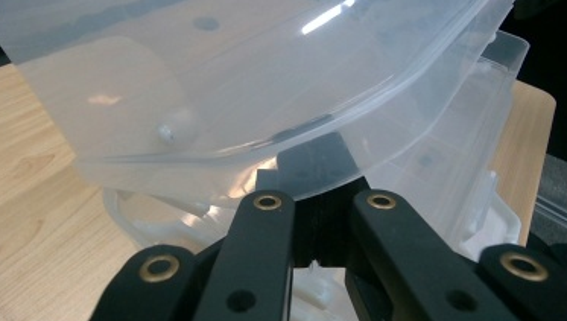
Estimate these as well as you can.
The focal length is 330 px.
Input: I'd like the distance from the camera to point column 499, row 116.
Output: Around 44.8 cm
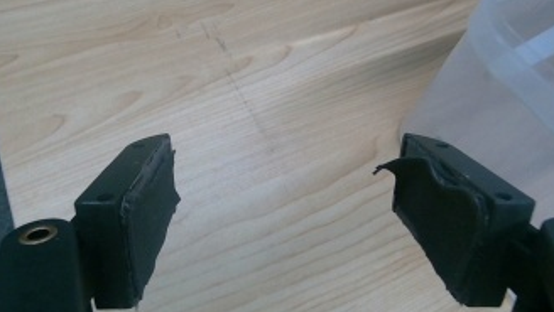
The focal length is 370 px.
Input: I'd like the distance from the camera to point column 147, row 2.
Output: Around 28.8 cm
